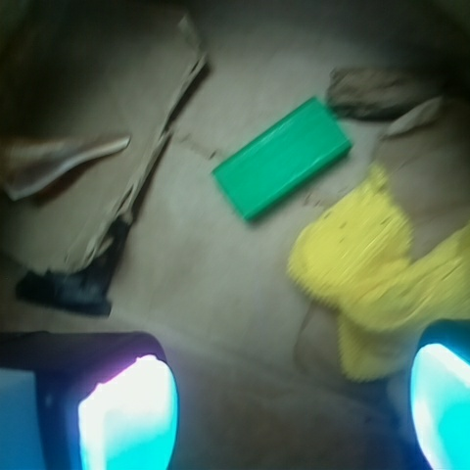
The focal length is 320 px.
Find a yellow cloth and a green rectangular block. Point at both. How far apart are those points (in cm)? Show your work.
Yellow cloth: pixel (352, 263), depth ≈ 13.8 cm
Green rectangular block: pixel (305, 141), depth ≈ 14.5 cm
Difference across the image ≈ 5.8 cm
Depth difference = 14.5 − 13.8 = 0.7 cm
Distance = √(difference across the image² + depth difference²) = √(5.8² + 0.7²) = 5.8 cm
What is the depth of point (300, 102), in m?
0.159
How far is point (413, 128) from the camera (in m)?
0.140
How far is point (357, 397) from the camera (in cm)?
15.7
